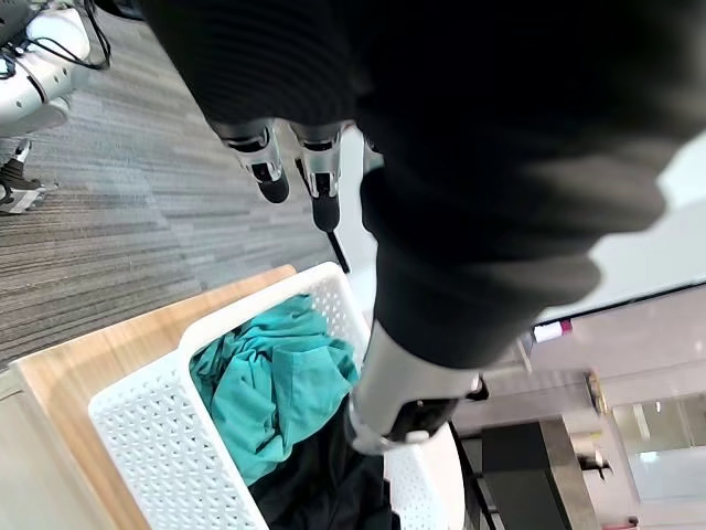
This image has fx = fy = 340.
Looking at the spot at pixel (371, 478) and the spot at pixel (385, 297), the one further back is the spot at pixel (371, 478).
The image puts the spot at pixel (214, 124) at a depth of 0.089m.
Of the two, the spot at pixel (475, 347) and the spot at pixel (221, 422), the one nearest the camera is the spot at pixel (475, 347).
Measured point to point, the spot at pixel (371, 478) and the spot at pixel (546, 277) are 0.405m apart.
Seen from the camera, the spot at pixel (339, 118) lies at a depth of 0.070m.
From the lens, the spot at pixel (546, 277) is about 0.056m away.
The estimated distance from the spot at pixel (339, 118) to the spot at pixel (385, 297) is 0.037m.
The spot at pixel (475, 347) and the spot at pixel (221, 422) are 0.277m apart.
